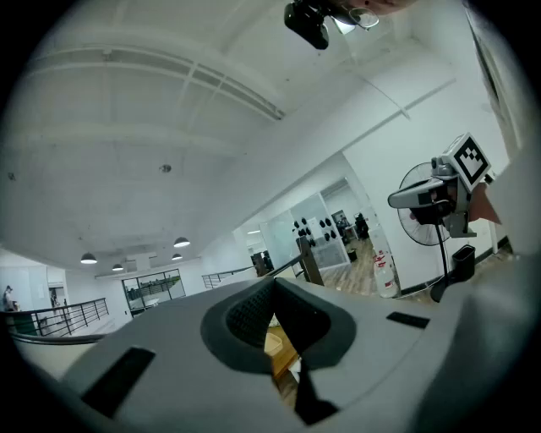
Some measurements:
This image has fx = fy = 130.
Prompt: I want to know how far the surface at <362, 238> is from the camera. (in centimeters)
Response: Approximately 425.2 cm.

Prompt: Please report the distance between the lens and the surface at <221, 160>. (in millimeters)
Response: 2789 mm, roughly.

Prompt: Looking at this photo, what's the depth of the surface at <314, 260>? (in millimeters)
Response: The surface at <314, 260> sits about 2051 mm away.

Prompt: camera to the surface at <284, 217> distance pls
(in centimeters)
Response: The surface at <284, 217> sits about 463.2 cm away.

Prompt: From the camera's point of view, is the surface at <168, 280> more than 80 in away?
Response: Yes

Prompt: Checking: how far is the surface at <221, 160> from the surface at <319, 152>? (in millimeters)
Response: Close to 2220 mm.

